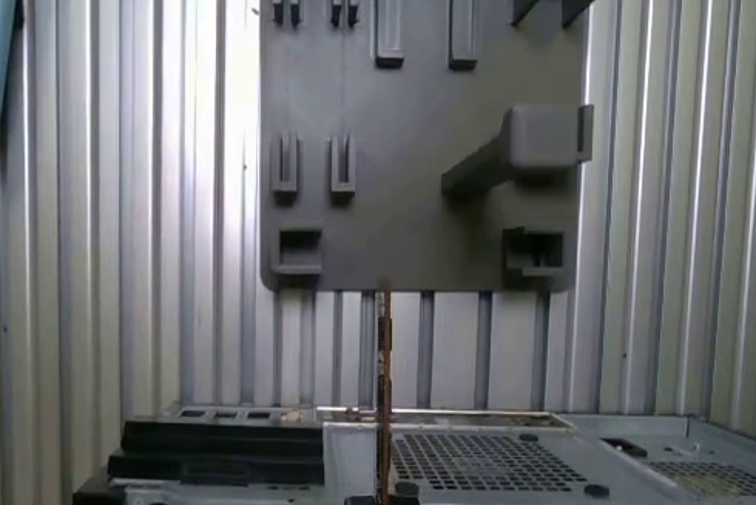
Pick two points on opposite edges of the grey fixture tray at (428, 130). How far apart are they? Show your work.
Physical span ≈ 19.8 cm
Edges: (262, 120), (592, 122)
Apparent span = √((592 − 262)² + (122 − 120)²) = 330 px
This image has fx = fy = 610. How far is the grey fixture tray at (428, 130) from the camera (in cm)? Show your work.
Distance from the camera = focal length × physical span ÷ apparent span = 610 × 19.8 ÷ 330 = 36.6 cm
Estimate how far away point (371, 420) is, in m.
0.379
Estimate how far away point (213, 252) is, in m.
0.395
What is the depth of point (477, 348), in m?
0.410
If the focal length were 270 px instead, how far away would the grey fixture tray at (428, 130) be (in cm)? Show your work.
Distance from the camera = focal length × physical span ÷ apparent span = 270 × 19.8 ÷ 330 = 16.2 cm
